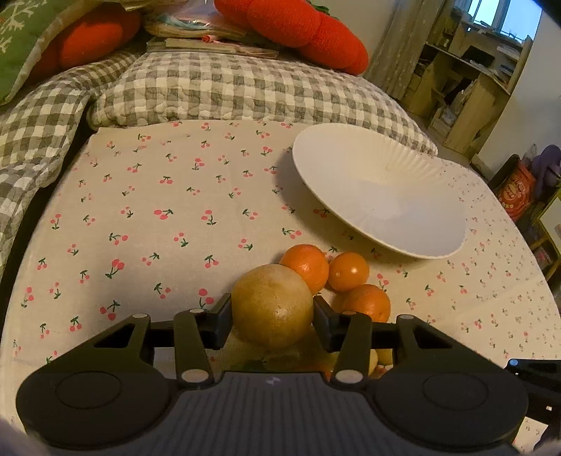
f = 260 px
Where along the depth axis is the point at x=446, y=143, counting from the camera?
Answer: 151.7 cm
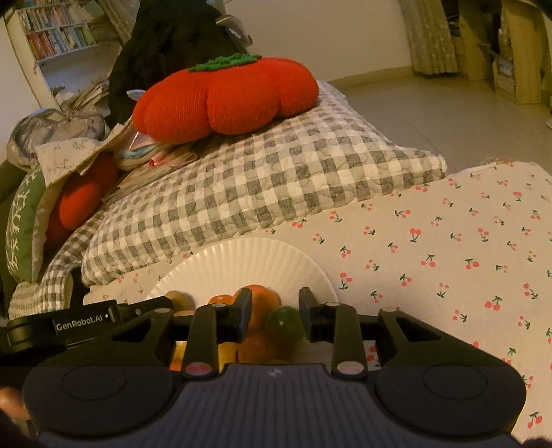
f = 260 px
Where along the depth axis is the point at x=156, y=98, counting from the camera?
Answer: 35.6 cm
